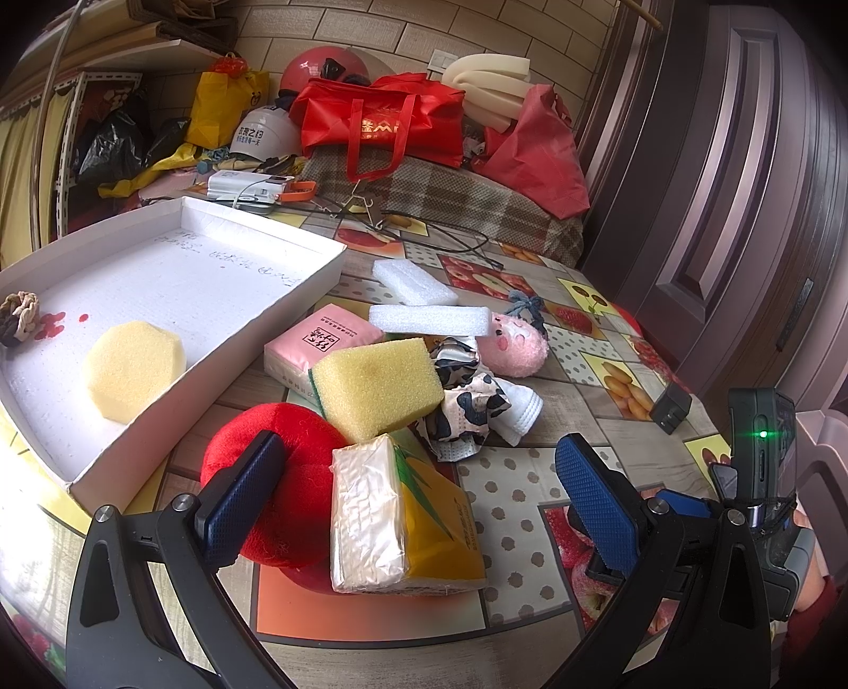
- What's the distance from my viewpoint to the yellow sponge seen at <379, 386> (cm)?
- ~14.6 cm
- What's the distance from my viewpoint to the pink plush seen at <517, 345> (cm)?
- ~25.9 cm
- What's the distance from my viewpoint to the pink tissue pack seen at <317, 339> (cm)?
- ~19.5 cm
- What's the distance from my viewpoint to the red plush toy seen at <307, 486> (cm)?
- ~10.4 cm
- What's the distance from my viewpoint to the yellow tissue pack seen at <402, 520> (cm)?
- ~8.8 cm
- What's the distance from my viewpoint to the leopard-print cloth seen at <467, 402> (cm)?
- ~16.5 cm
